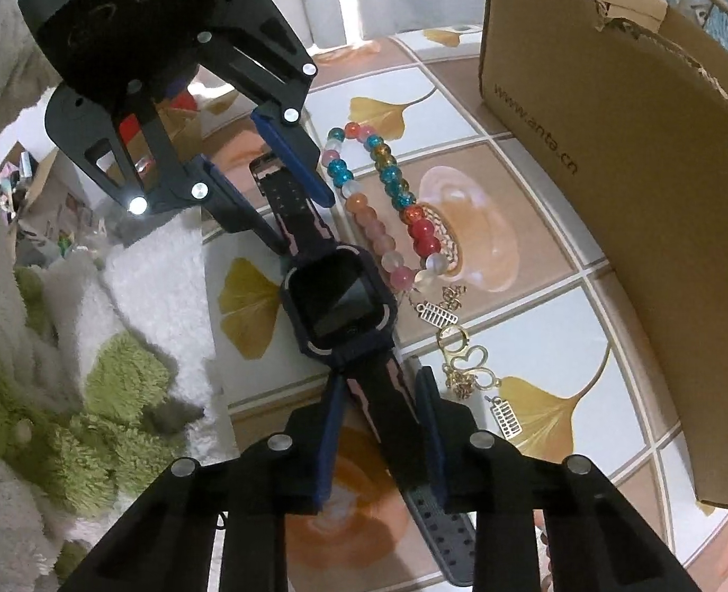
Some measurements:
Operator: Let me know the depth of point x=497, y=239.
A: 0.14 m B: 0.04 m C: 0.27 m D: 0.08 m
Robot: A
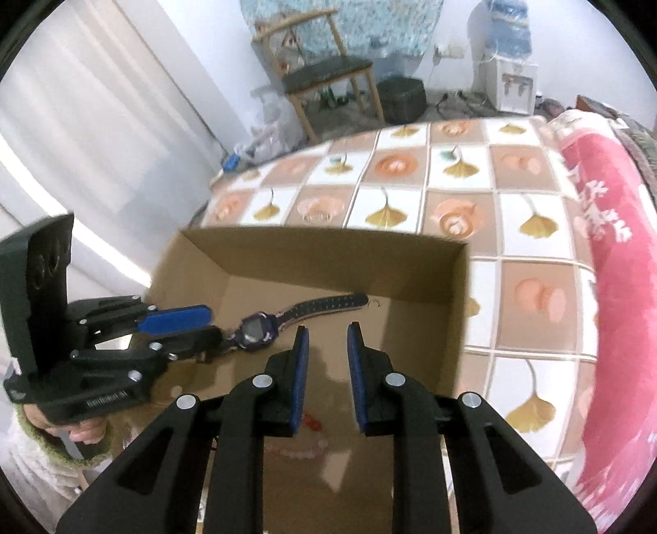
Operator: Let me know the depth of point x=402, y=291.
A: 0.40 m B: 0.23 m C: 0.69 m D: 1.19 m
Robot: B
